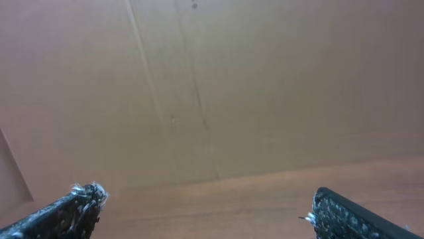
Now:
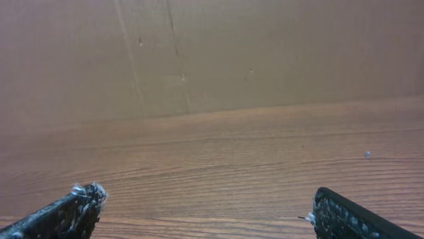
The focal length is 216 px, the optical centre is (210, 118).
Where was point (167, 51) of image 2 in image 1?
[196, 124]
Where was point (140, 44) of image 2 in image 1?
[173, 120]
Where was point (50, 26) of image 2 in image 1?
[99, 109]
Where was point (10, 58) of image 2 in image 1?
[65, 137]
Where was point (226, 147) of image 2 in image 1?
[258, 219]
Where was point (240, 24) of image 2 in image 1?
[260, 99]
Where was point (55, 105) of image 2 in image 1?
[98, 174]
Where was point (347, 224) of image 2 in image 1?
on the gripper
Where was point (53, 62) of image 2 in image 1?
[98, 138]
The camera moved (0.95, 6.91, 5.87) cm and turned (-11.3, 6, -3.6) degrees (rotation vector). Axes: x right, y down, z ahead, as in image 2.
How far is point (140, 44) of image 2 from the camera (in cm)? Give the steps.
Match in image 1: (173, 120)
Lens distortion: small
Corrected for the turn = (173, 120) rotated by (11.3, -6, 3.6) degrees = (150, 73)
Disparity in y = 73 - 44 = 29 px
Pixels from centre = 73 - 118 = -45 px
Depth = (focal length · move down - pixels from centre · move ahead) / disparity = (216 · 6.91 - (-45) · 5.87) / 29 = (1492.56 - (-264.15)) / 29 = 1756.71 / 29 = 60.6 cm
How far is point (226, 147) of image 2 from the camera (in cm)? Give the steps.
Match in image 1: (258, 219)
Lens distortion: small
Corrected for the turn = (258, 219) rotated by (11.3, -6, 3.6) degrees = (228, 172)
Disparity in y = 172 - 147 = 25 px
Pixels from centre = 172 - 118 = 54 px
Depth = (focal length · move down - pixels from centre · move ahead) / disparity = (216 · 6.91 - 54 · 5.87) / 25 = (1492.56 - 316.98) / 25 = 1175.58 / 25 = 47.0 cm
